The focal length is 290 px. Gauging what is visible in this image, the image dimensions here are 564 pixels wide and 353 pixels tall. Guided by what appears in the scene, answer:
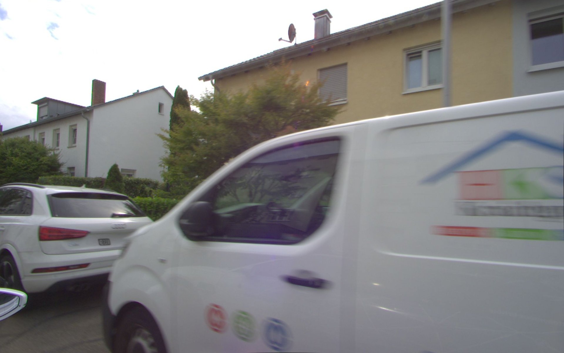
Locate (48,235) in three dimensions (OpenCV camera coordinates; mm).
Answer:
(-2781, 616, 3433)

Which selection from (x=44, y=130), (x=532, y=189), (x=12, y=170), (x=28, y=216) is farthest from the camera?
(x=44, y=130)

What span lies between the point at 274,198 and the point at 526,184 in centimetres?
115

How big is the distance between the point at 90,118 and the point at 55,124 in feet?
16.5

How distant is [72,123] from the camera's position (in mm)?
18917

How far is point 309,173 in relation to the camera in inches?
61.3

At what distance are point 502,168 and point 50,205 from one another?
4.66 metres

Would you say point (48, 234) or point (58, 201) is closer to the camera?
point (48, 234)

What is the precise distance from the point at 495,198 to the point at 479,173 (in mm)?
120

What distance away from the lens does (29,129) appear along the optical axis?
2251 centimetres

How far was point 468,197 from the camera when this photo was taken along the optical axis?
1.30 m

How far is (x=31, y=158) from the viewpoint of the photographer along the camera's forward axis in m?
15.2

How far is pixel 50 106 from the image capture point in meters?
23.9

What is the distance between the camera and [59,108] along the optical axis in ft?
79.3

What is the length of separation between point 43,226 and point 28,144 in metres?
16.5

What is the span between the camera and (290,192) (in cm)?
161

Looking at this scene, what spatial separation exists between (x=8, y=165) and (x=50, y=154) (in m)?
2.10

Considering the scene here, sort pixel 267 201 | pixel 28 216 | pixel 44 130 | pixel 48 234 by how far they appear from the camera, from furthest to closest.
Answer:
pixel 44 130
pixel 28 216
pixel 48 234
pixel 267 201

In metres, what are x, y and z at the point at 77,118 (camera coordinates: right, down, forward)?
(-13.18, -3.95, 18.59)

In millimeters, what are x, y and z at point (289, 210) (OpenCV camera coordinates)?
(83, 314, 3327)

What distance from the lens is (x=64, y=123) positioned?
1956cm

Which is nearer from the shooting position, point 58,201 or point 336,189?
point 336,189

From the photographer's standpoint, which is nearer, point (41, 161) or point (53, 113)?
point (41, 161)
